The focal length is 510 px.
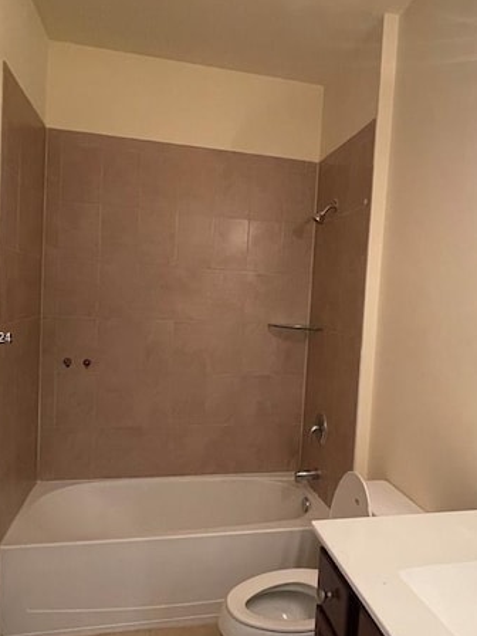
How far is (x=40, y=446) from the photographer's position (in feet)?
9.02

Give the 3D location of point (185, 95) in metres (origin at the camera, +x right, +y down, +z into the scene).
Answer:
(-0.26, -1.16, 2.78)

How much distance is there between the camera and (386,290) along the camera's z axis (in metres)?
2.07

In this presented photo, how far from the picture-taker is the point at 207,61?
270 cm

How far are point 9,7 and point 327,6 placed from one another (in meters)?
1.18

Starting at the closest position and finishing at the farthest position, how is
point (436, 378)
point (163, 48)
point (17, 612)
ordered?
point (436, 378) → point (17, 612) → point (163, 48)

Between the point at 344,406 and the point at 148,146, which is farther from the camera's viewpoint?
the point at 148,146

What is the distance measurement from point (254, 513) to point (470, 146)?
219cm

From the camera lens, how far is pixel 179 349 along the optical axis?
2845 mm

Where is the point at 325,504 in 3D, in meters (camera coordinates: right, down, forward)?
(0.45, 0.94, 2.51)

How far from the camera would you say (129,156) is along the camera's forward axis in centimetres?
275

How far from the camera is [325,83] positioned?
111 inches

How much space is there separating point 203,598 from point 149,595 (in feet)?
0.78

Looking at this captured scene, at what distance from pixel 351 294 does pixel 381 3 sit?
1155 mm

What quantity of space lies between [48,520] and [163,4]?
239cm

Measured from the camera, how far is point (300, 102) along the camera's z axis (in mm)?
2880

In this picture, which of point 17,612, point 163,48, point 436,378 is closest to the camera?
point 436,378

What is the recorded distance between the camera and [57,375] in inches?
108

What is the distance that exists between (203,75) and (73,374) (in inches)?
67.3

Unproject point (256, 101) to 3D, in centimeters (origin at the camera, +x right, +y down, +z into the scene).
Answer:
(11, -117, 284)

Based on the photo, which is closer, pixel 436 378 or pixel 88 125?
pixel 436 378

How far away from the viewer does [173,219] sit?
2.80 metres

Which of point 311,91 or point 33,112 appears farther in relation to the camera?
point 311,91
